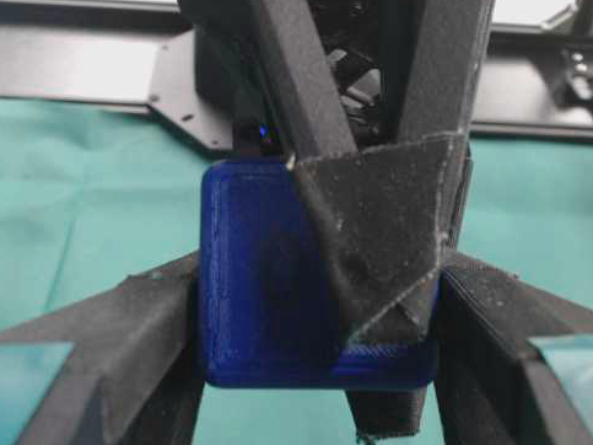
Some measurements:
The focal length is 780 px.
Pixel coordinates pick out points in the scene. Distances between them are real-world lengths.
* **the spot at (7, 229) to the spot at (316, 402) dist:** 25.7 cm
* **range to the spot at (106, 25):** 76.0 cm
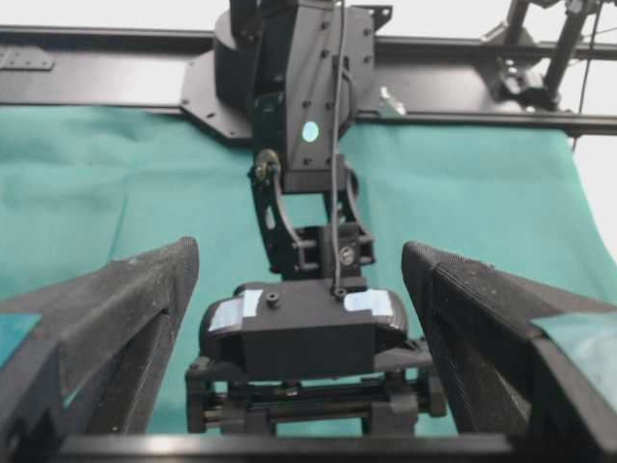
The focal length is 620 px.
* **the spot at (590, 153) to the spot at (422, 106) dist:** 19.0 cm
* **range to the spot at (590, 153):** 67.4 cm
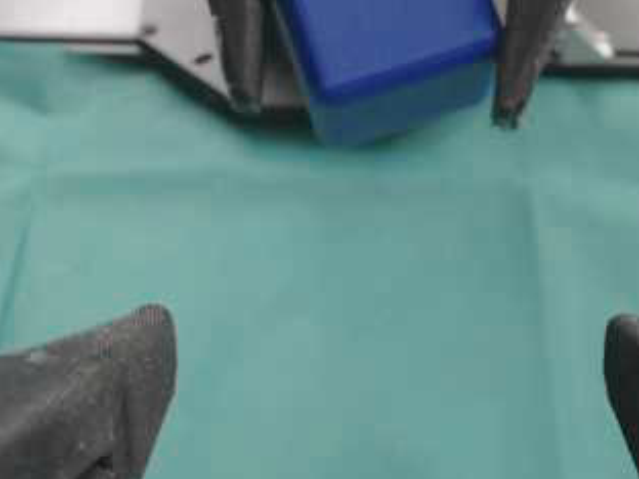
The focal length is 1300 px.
* **the spot at (584, 64) to the spot at (132, 76) dist:** 23.3 cm
* **range to the spot at (177, 322):** 56.3 cm
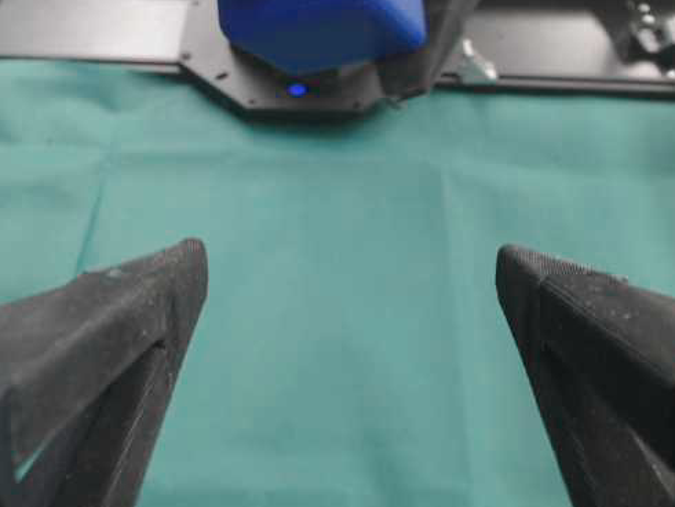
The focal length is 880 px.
* **the spot at (256, 420) to the spot at (13, 363) dist:** 39.2 cm
* **range to the spot at (405, 360):** 51.4 cm
